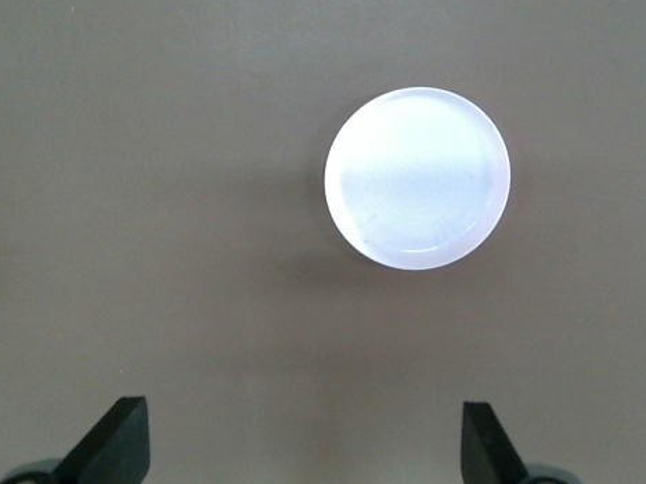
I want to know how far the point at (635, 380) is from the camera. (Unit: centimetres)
Approx. 59 cm
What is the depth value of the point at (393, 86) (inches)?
Approx. 20 in
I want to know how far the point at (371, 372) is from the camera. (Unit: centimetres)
Approx. 61 cm
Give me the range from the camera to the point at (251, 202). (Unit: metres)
Approx. 0.56 m
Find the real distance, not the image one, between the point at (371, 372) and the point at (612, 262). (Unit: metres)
Approx. 0.29 m
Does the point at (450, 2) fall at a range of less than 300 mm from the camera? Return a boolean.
False
